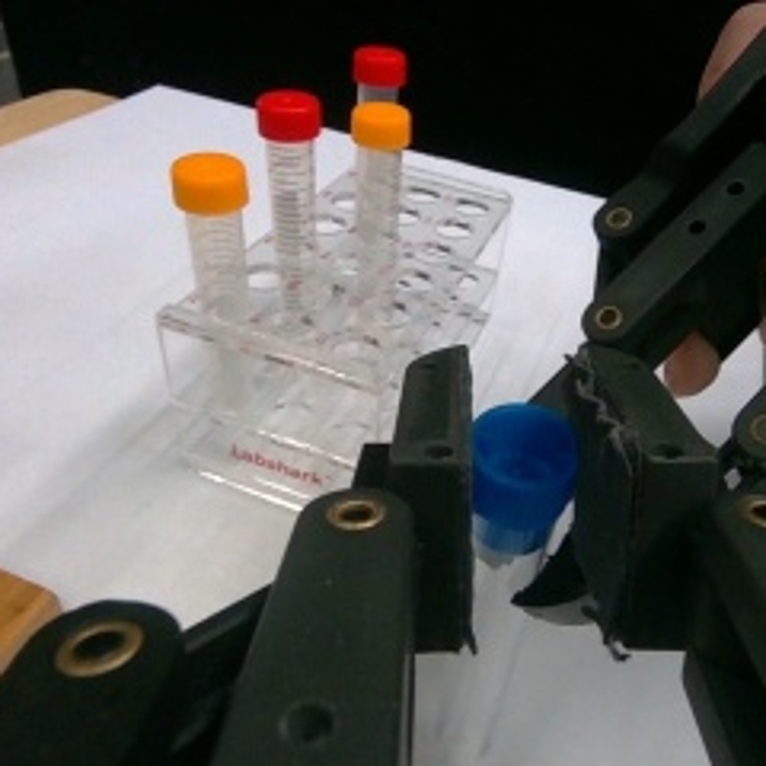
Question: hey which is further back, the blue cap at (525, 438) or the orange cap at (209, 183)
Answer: The orange cap

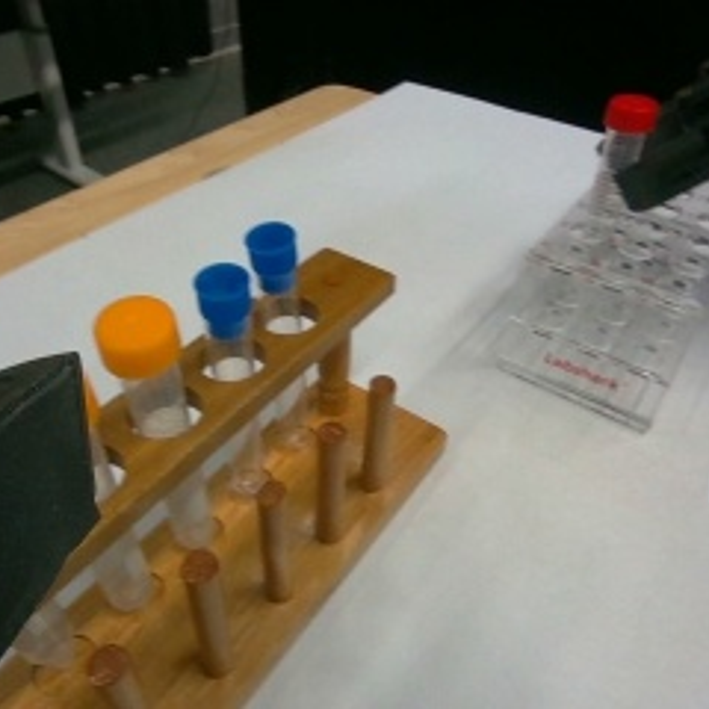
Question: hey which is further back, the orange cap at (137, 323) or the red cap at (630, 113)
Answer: The red cap

